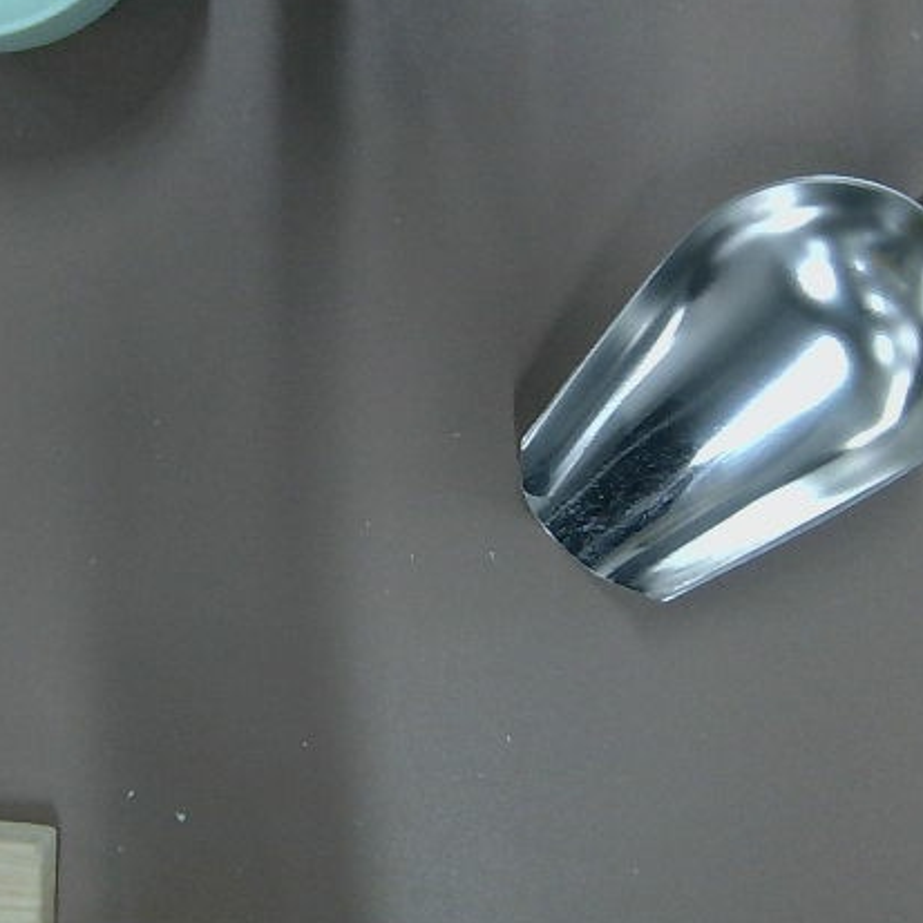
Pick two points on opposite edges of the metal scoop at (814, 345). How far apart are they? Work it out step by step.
Real size ≈ 9.8 cm
Edges: (733, 200), (891, 480)
Size in pixels = sqrt((891 - 733)^2 + (480 - 200)^2) = 322 px
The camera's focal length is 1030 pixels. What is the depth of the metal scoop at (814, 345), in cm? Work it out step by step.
Distance = focal length * real size / size in pixels = 1030 * 9.8 / 322 = 31.3 cm
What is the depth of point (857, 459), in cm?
31.7
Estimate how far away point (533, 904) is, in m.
0.354
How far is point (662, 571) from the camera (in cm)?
33.4
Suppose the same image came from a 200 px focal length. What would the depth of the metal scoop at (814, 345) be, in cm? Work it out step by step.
Distance = focal length * real size / size in pixels = 200 * 9.8 / 322 = 6.1 cm
